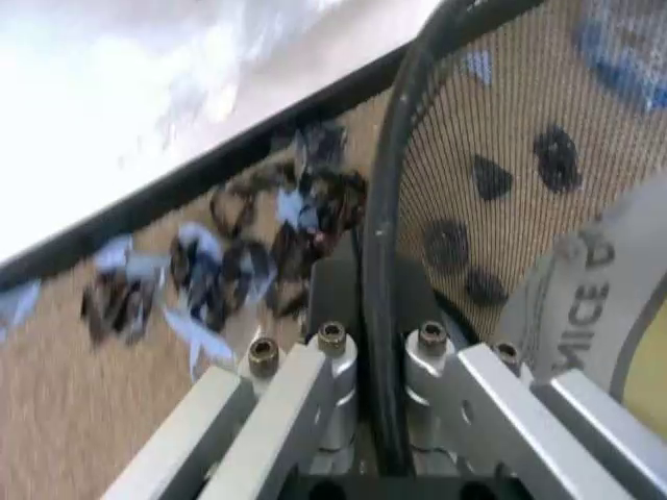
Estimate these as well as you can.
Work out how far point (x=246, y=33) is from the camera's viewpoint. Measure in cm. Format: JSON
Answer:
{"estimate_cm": 24.5}
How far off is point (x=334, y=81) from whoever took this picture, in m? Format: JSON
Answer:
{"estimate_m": 0.451}
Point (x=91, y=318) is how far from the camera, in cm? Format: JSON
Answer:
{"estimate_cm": 40.7}
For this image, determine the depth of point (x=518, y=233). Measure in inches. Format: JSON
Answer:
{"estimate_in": 18.0}
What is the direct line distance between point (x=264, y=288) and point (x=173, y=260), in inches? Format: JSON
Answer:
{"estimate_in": 4.6}
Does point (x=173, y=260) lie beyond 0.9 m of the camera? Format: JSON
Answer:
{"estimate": false}
